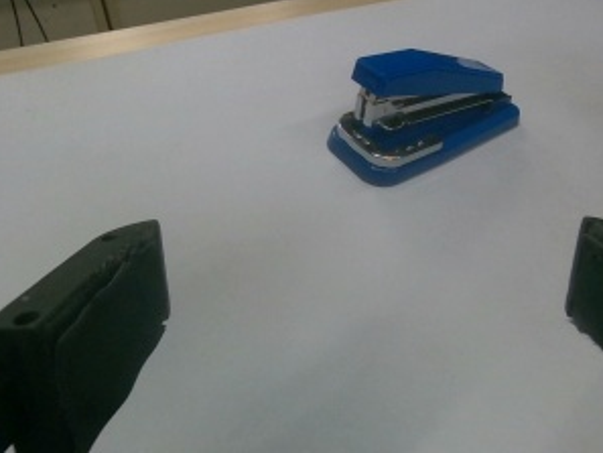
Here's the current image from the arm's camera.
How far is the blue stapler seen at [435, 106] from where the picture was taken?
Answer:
26.7 cm
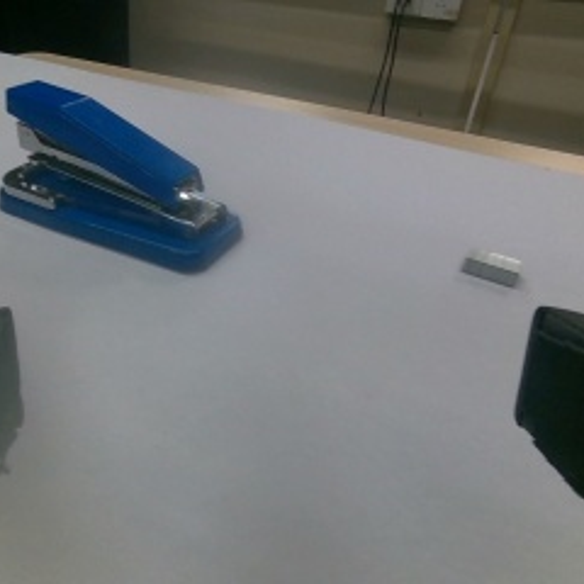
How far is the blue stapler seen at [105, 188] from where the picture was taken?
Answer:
26.3 cm
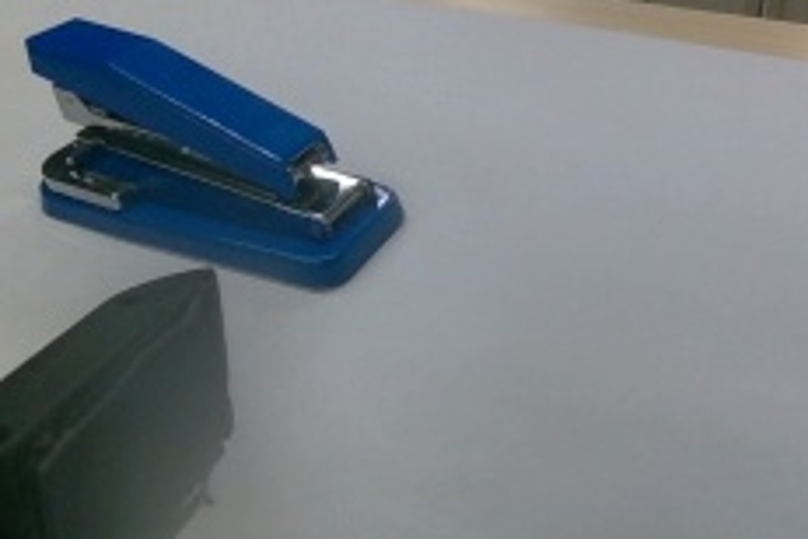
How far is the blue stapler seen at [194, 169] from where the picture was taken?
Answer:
25.4 cm
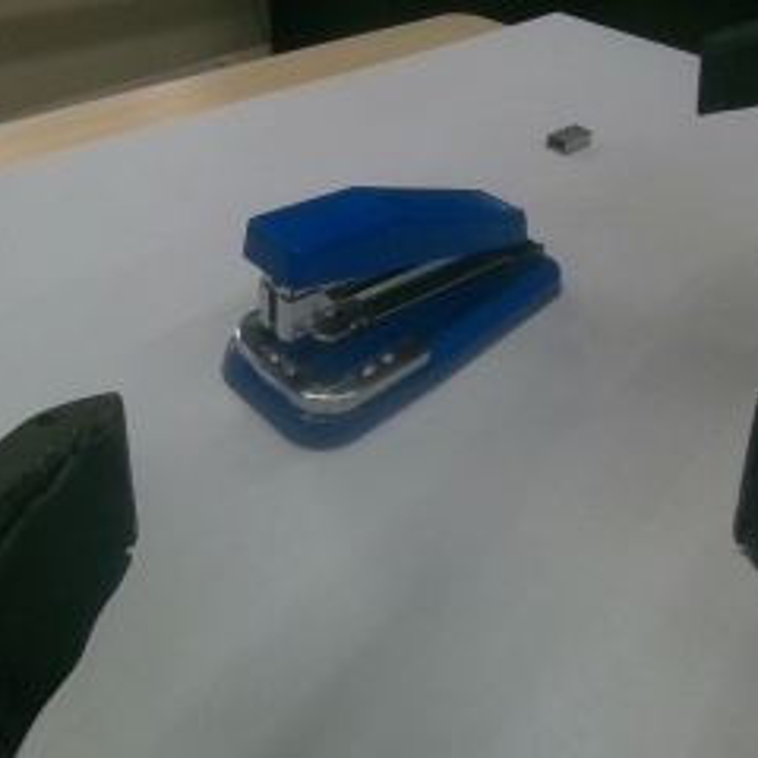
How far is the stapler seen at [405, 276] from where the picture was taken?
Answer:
22.7 cm
